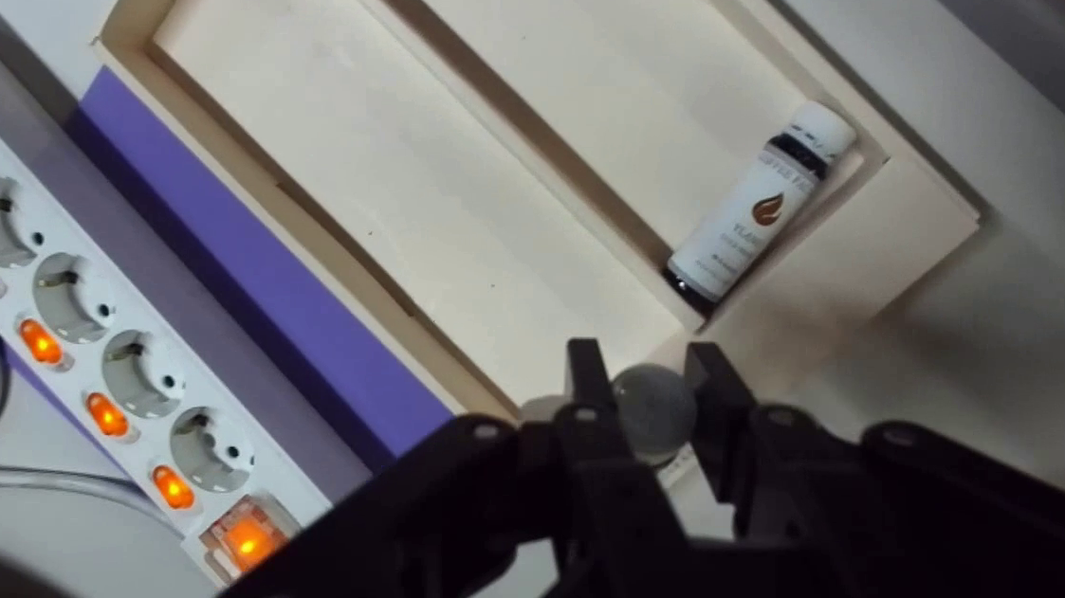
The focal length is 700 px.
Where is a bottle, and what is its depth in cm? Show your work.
Location: (739, 228)
Edges: (682, 295), (836, 114)
Size in the image = sqrt((836 - 682)^2 + (295 - 114)^2) = 238 px
Real size ≈ 8.0 cm
Depth = focal length * real size / size in the image = 700 * 8.0 / 238 = 23.5 cm
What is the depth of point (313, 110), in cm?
28.8
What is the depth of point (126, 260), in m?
0.29
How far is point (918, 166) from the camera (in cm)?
22.7
